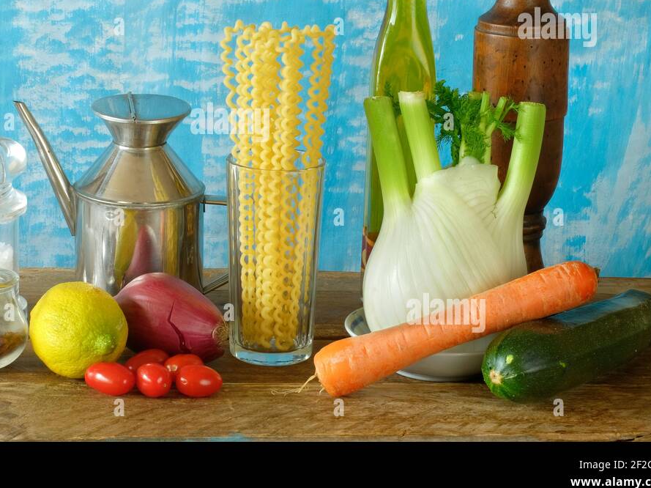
Find the true width of the tall drinking glass. The width across the tall drinking glass works out to 6 cm.
Find the real distance, not the image one, between the tall drinking glass at (273, 260) and the dried pasta bundle at (274, 176). The distance from the tall drinking glass at (273, 260) to the dried pasta bundle at (274, 176) is 7 cm.
In the real world, how wide is the dried pasta bundle? A grasp on the dried pasta bundle requires a jaw opening of about 6 cm.
